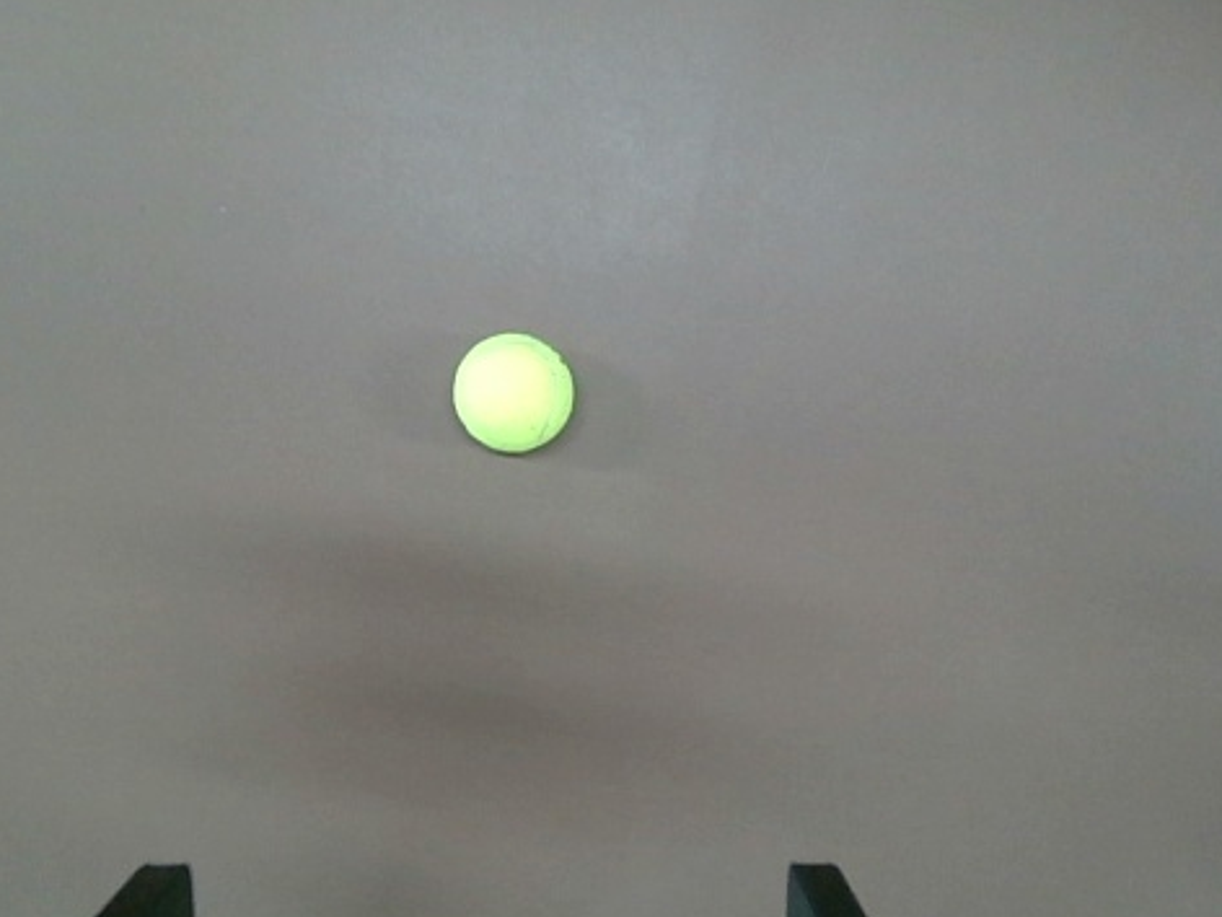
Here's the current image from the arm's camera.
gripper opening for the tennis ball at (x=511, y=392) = 66 mm.
